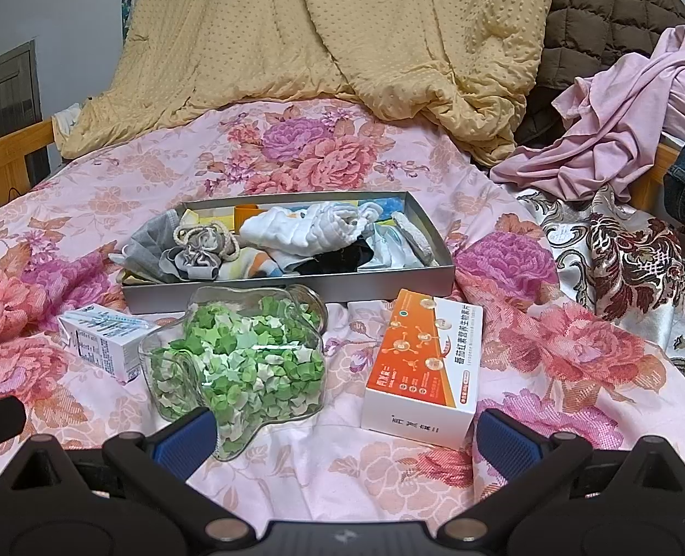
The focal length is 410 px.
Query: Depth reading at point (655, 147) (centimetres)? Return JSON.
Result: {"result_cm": 43.3}
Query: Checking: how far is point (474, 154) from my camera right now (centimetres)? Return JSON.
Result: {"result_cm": 77.6}
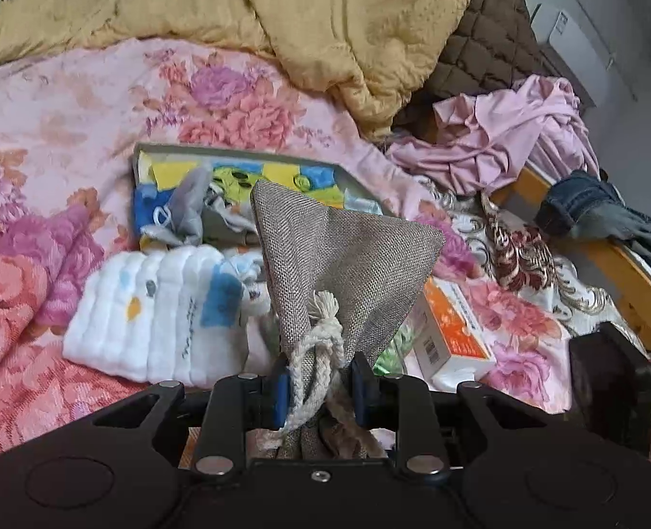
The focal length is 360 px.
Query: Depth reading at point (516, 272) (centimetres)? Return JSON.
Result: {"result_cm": 51.6}
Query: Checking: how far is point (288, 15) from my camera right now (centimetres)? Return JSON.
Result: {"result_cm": 71.5}
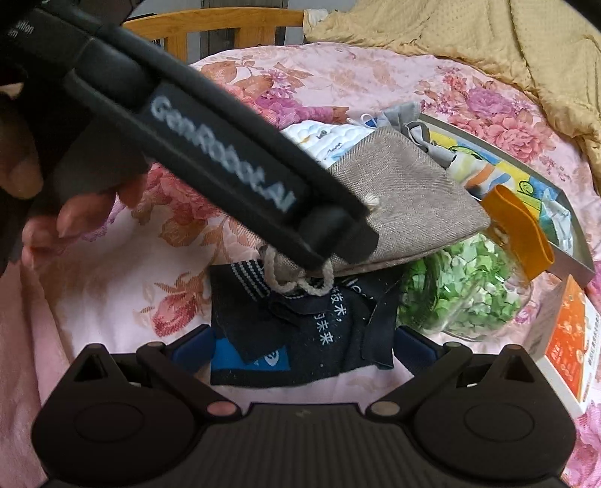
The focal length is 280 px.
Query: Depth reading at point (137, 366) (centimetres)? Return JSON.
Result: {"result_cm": 7.6}
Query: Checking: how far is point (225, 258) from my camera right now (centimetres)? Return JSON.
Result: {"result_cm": 19.6}
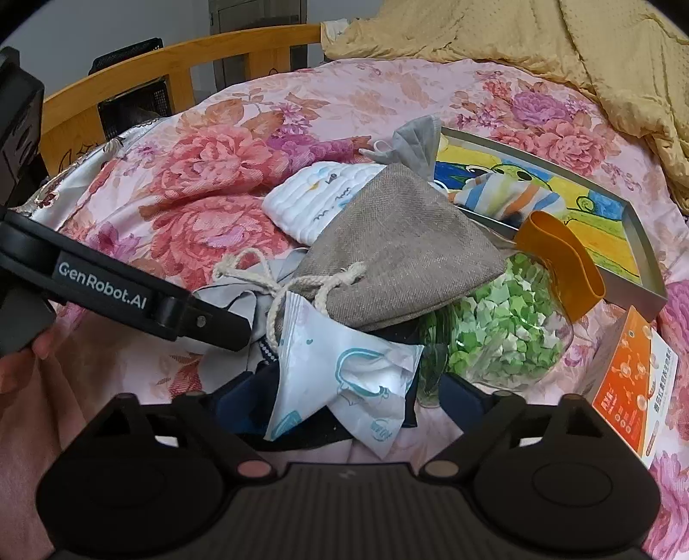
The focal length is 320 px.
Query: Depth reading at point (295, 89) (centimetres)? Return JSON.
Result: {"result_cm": 39.5}
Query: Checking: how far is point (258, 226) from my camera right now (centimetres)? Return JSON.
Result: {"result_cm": 28.4}
